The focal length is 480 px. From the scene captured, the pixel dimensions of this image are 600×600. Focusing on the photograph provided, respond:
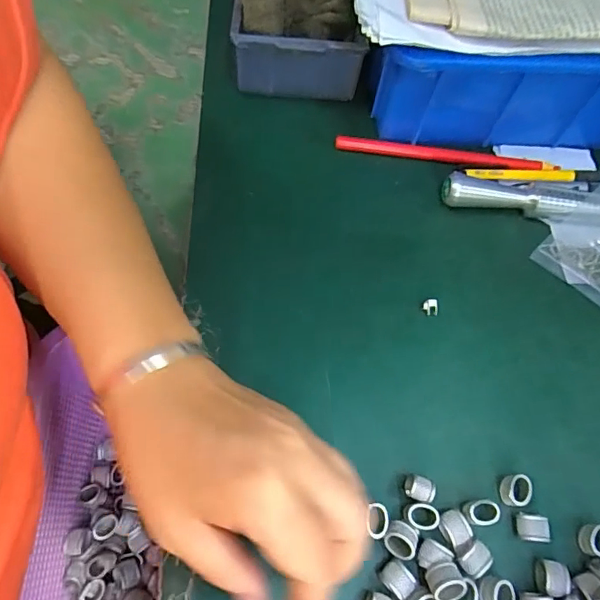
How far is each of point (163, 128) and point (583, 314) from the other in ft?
4.07

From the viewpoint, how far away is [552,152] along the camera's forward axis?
0.37 meters

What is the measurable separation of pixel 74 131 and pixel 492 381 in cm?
27.4

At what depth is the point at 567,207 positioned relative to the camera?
1.082 feet

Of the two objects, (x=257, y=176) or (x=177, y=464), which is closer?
(x=177, y=464)

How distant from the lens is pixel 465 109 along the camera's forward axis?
12.83 inches

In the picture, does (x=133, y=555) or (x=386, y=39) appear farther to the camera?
(x=133, y=555)

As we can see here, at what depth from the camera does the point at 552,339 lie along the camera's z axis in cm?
30.0

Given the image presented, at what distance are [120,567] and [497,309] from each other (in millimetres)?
300

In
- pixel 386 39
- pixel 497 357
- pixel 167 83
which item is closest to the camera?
pixel 386 39

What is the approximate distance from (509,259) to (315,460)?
0.21m

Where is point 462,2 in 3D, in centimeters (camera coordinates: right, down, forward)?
(9.3, -17.1, 27.7)

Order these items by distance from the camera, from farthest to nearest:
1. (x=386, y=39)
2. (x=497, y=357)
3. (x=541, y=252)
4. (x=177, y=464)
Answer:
(x=541, y=252) > (x=497, y=357) > (x=386, y=39) > (x=177, y=464)

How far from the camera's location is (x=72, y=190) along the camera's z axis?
0.24 m

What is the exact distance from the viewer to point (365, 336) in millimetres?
297

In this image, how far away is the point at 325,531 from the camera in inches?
7.63

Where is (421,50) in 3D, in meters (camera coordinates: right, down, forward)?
(0.071, -0.145, 0.278)

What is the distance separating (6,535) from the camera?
0.22 m

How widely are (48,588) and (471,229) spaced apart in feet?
1.19

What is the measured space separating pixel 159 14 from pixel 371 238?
1623 mm

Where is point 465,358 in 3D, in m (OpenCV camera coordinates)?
(0.102, 0.036, 0.296)

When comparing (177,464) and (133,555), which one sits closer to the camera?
(177,464)

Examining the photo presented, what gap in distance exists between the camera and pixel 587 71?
296 millimetres
